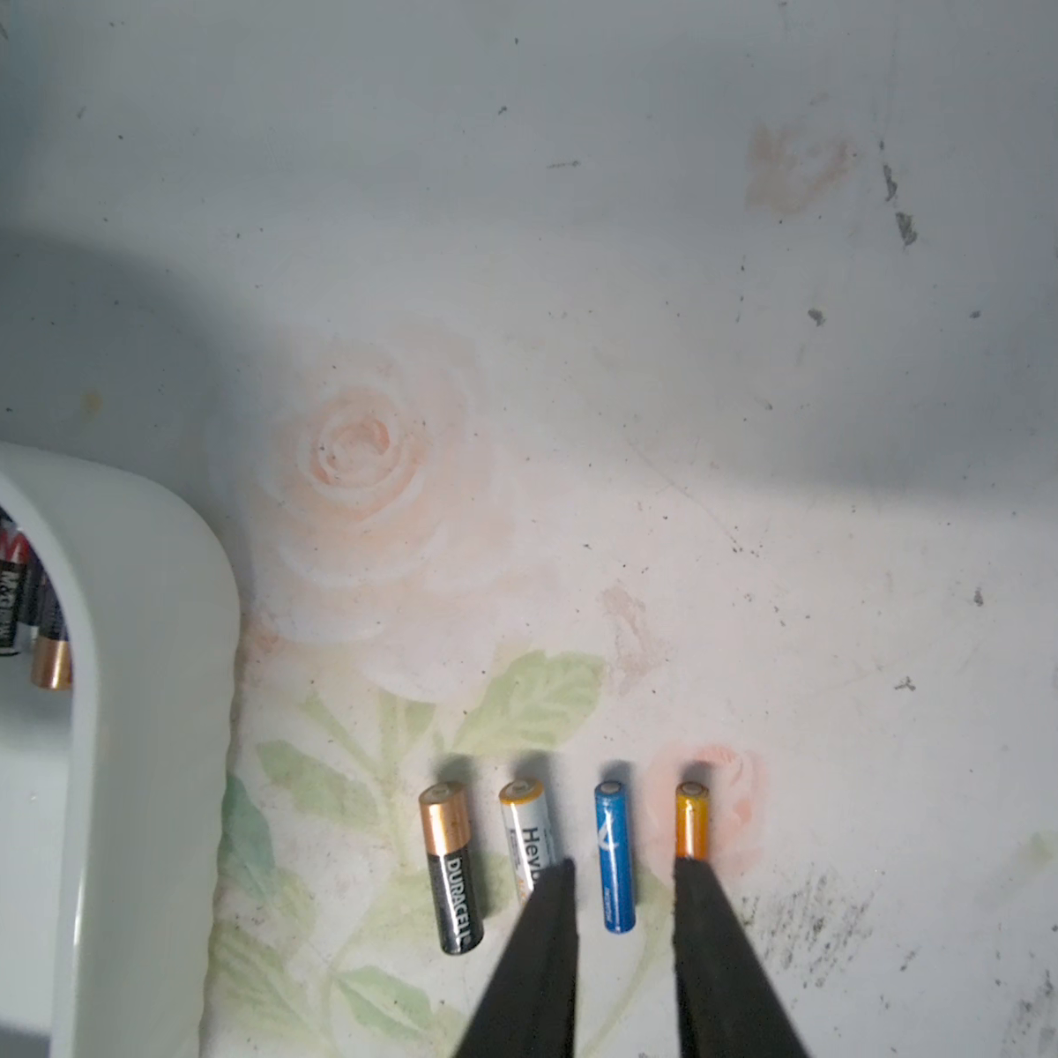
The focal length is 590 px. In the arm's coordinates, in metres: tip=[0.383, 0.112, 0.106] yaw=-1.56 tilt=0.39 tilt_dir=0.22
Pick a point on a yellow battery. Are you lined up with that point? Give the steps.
Yellow battery: at (693, 795)
Going straight down, the gripper lands at: (634, 688)
Offset right in the image ~ 0.019 m
Offset up in the image ~ -0.029 m
Image right, in the arm's axes = (cos(yaw), sin(yaw)) = (cos(-1.56), sin(-1.56)) = (0.011, -1.000)
Image up, in the arm's axes = (-sin(yaw), cos(yaw)) = (1.000, 0.011)
Move = offset right * image right + offset up * image up = 0.019 * (0.011, -1.000) + (-0.029) * (1.000, 0.011) = (-0.029, -0.019) m
Target = tip + move = (0.383, 0.112) + (-0.029, -0.019) = (0.354, 0.093) m
Length of the move = sqrt((-0.029)**2 + (-0.019)**2) = 0.035 m
Lined up (within 0.02 m)? 0.035 >= 0.02, so no
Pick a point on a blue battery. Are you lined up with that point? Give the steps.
Blue battery: at (611, 791)
Going straight down, the gripper lands at: (634, 688)
Offset right in the image ~ -0.006 m
Offset up in the image ~ -0.029 m
Image right, in the arm's axes = (cos(yaw), sin(yaw)) = (cos(-1.56), sin(-1.56)) = (0.011, -1.000)
Image up, in the arm's axes = (-sin(yaw), cos(yaw)) = (1.000, 0.011)
Move = offset right * image right + offset up * image up = -0.006 * (0.011, -1.000) + (-0.029) * (1.000, 0.011) = (-0.029, 0.006) m
Target = tip + move = (0.383, 0.112) + (-0.029, 0.006) = (0.354, 0.118) m
Length of the move = sqrt((-0.029)**2 + 0.006**2) = 0.030 m
Lined up (within 0.02 m)? 0.030 >= 0.02, so no
